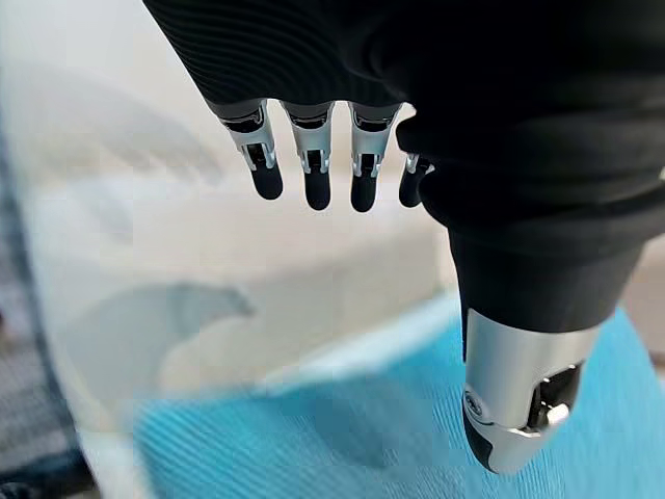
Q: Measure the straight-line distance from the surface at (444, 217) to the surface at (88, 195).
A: 21.4 centimeters.
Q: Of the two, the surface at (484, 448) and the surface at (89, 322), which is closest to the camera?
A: The surface at (484, 448).
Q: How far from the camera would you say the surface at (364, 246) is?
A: 30.4 centimeters.
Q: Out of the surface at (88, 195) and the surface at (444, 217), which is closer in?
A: The surface at (444, 217).
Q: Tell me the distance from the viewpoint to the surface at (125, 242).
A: 19.4 centimeters.
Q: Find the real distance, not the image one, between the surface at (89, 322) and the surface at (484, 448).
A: 22.2 centimeters.
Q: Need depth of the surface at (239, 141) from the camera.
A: 14.1 centimeters.
